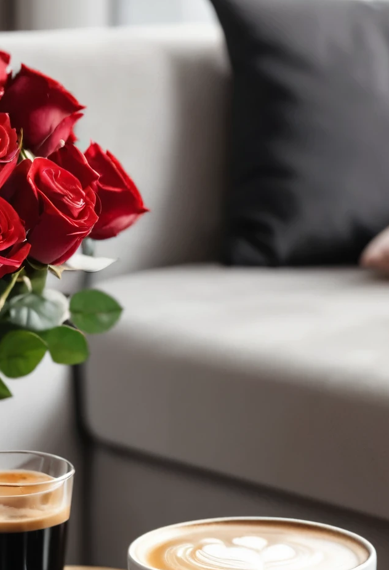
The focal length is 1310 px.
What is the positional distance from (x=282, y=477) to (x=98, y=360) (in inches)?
14.3

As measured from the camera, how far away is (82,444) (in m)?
1.87

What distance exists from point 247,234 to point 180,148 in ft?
0.63

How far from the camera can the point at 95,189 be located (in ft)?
2.50

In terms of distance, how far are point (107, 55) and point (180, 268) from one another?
0.36 meters

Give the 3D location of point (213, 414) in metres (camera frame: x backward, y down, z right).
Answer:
(-1.62, 0.16, 0.02)

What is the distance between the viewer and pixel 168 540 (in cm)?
72

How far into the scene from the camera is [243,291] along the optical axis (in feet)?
6.24

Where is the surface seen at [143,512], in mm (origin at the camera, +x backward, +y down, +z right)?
(-1758, 309, -68)

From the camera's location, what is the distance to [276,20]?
2108 millimetres

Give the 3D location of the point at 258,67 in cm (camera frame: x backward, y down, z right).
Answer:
(-209, -34, 10)

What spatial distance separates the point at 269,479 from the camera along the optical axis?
155 centimetres

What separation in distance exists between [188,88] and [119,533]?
77 centimetres

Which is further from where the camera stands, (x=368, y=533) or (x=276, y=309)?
(x=276, y=309)

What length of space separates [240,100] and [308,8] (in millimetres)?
183

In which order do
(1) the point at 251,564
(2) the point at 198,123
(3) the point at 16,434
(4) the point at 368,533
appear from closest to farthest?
1. (1) the point at 251,564
2. (4) the point at 368,533
3. (3) the point at 16,434
4. (2) the point at 198,123

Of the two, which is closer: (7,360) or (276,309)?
(7,360)

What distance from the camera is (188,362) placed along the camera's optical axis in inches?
65.3

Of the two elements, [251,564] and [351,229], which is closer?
[251,564]

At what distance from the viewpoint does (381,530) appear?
57.8 inches

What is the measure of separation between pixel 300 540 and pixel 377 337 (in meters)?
0.90

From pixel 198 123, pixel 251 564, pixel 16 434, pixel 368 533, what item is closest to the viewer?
pixel 251 564

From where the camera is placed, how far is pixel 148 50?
2.13m
